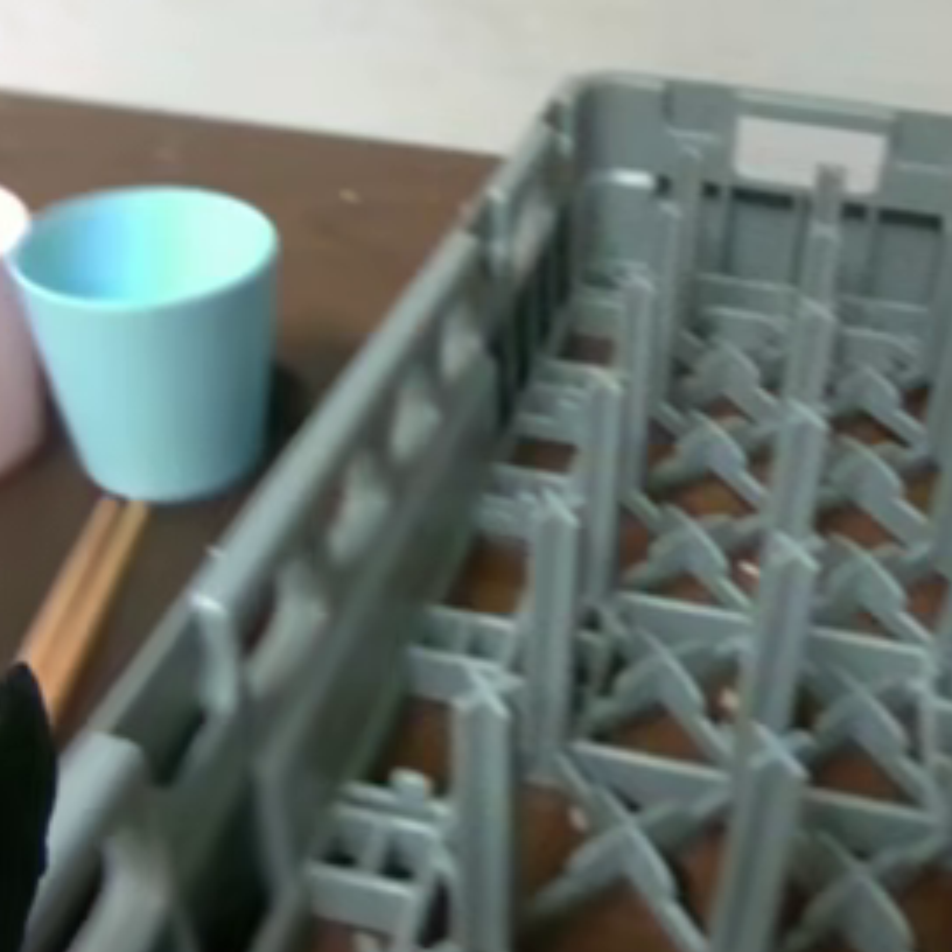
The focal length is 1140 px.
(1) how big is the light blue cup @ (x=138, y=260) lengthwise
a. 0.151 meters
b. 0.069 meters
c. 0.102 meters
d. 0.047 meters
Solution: c
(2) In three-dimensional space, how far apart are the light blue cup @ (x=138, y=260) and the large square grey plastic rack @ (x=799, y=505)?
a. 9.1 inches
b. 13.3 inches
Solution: a
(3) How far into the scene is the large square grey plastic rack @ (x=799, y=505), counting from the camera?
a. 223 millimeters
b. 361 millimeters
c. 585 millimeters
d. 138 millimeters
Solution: b
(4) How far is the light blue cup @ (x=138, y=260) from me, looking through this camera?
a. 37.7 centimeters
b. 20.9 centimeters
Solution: a
